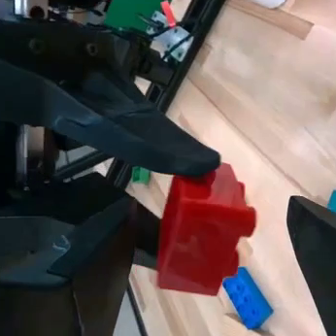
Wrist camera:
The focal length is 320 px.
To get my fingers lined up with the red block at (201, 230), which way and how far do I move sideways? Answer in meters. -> left by 0.008
